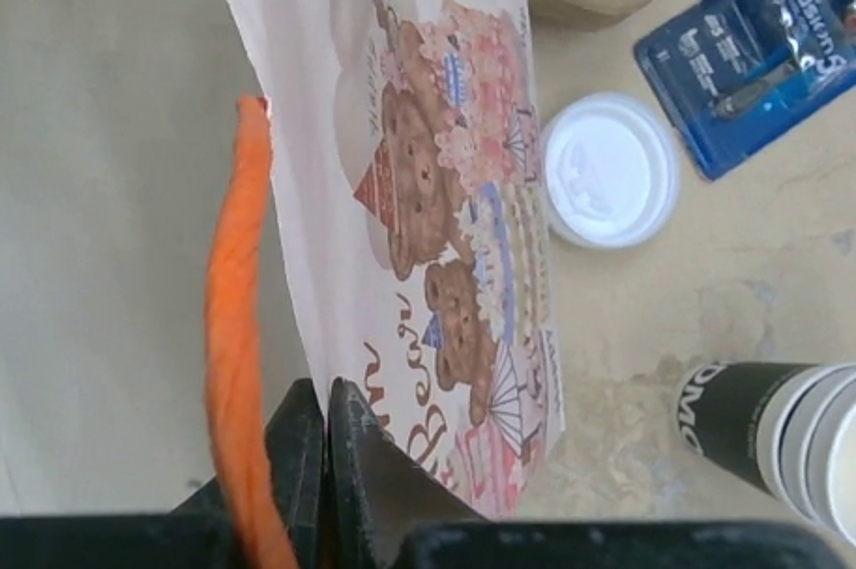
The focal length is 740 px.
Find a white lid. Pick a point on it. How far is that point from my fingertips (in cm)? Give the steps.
Where the fingertips would meet: pixel (330, 392), depth: about 14.9 cm
White lid: pixel (611, 161), depth: about 44.7 cm
Ahead = object depth - fingertip depth = 44.7 - 14.9 = 29.8 cm
Right of the fingertips: about 16.8 cm
Down from the fingertips: about -10.4 cm
Distance = sqrt(ahead^2 + right^2 + down^2) = sqrt(29.8^2 + 16.8^2 + (-10.4)^2) = 35.8 cm
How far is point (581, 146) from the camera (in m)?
0.44
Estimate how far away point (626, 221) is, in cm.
44.9
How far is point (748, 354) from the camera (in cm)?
48.7
